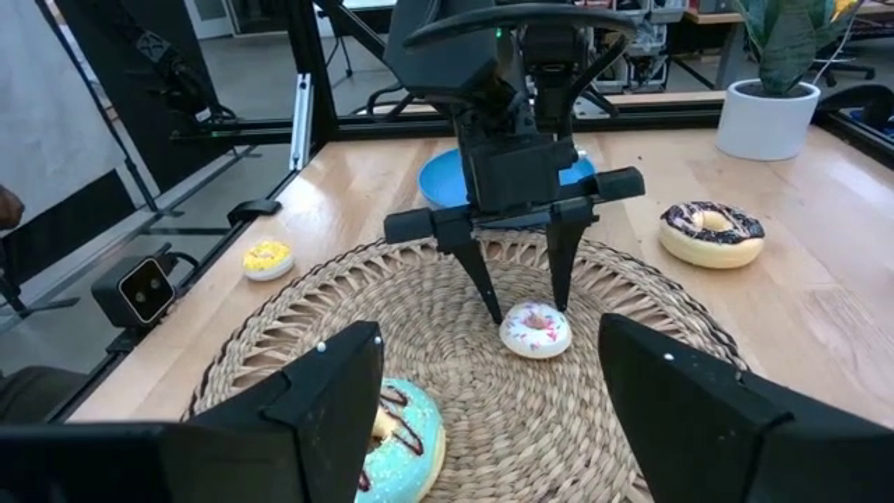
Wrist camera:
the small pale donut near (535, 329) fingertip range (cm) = 20.0
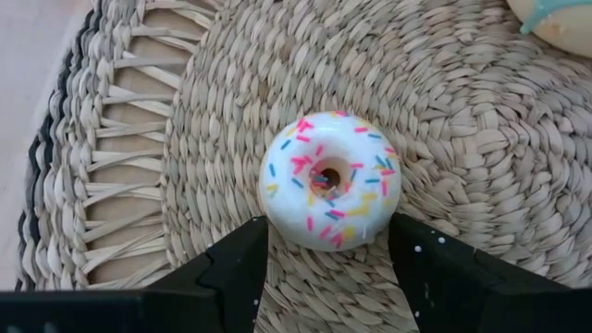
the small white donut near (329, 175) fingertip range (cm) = 2.0
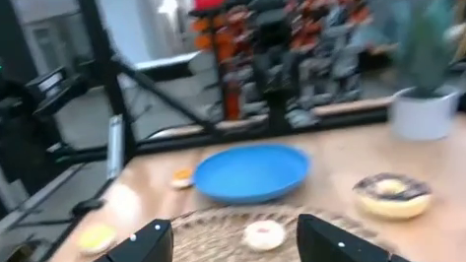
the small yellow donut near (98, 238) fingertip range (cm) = 38.0
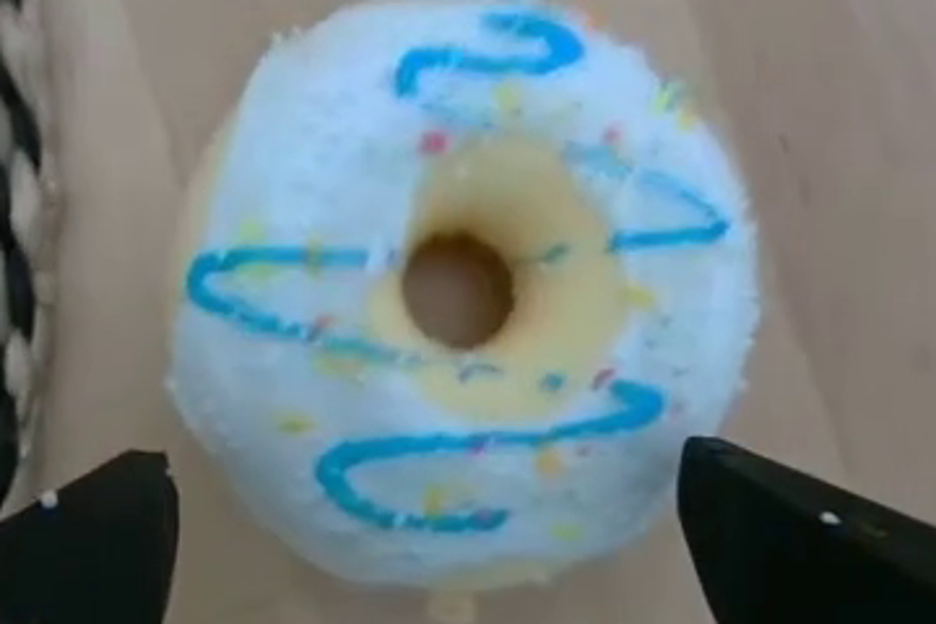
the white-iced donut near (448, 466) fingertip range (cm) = 1.0
